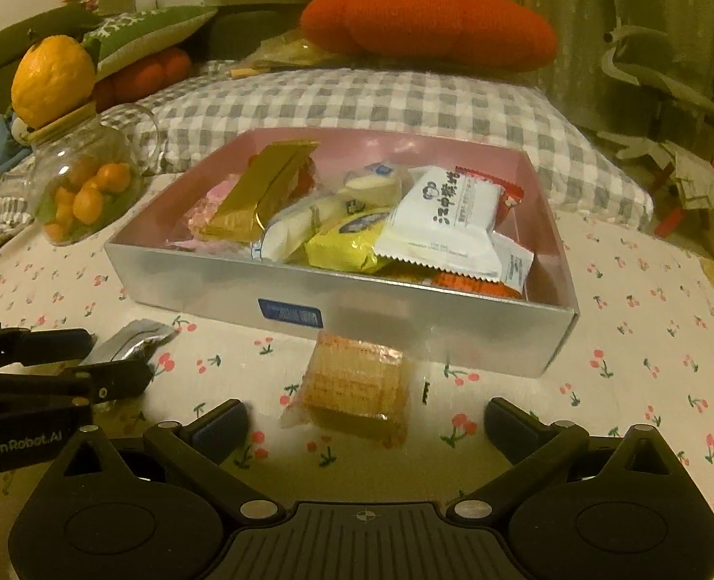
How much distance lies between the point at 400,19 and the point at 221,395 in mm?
413

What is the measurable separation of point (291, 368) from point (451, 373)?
0.249 feet

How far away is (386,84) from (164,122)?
0.830ft

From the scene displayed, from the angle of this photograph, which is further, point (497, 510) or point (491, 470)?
point (491, 470)

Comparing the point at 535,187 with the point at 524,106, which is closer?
the point at 535,187

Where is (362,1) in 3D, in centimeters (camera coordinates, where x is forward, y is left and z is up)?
(33.9, -0.4, 34.9)

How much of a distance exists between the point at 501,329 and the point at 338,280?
0.072 m

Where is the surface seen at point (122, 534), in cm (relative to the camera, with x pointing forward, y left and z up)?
(4.0, 3.9, -3.9)

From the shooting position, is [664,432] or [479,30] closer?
[664,432]

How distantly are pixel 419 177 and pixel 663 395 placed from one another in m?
0.192

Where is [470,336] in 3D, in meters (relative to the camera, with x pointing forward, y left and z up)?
(0.152, -0.049, -0.020)

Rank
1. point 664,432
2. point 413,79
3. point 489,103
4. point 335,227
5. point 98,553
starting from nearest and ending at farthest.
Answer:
point 98,553
point 664,432
point 335,227
point 489,103
point 413,79

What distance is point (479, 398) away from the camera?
0.153 metres

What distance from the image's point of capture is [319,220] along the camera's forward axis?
0.223m

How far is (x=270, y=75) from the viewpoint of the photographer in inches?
16.79

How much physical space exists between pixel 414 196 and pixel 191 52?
0.799 meters

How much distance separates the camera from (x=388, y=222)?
7.44 inches

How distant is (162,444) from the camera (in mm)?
74

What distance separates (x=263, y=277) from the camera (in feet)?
0.529

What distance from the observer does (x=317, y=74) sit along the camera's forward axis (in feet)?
1.309

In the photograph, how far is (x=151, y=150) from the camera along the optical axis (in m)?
0.352

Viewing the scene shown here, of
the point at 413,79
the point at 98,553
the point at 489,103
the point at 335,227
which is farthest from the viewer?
the point at 413,79

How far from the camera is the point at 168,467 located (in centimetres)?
6.8
